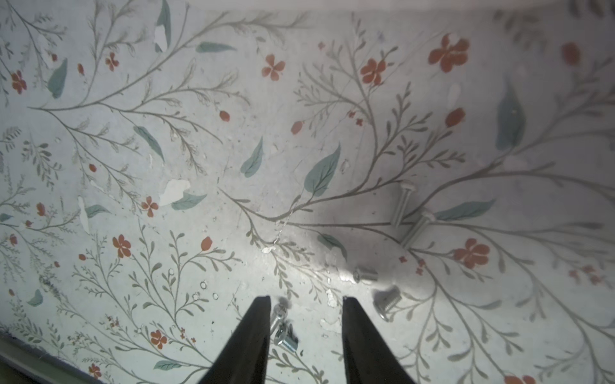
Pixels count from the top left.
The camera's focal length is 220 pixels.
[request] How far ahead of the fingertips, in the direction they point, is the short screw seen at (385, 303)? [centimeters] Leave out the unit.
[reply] 2.5
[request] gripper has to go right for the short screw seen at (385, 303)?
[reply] yes
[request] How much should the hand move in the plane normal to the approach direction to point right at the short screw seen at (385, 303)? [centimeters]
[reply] right 4.8, down 2.9
